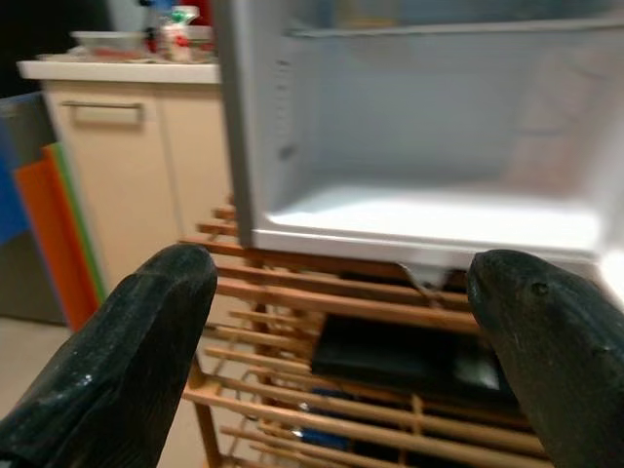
Prompt: What's the distance from my viewpoint to the point at (254, 39)? I need it in centimetres. Tell me briefly.
Response: 36.9 cm or so.

Prompt: What's the depth to the point at (113, 372)? I need it in centimetres. Answer in a sentence.
Response: It's about 5.7 cm away.

Prompt: So how far is the point at (142, 390) from the point at (174, 19)? I need it in centimetres. Answer in a sentence.
Response: That's roughly 96.2 cm.

Prompt: Please report the distance between the lens and the point at (220, 370). I need it in centimetres. Answer in a sentence.
Response: The depth is 57.5 cm.

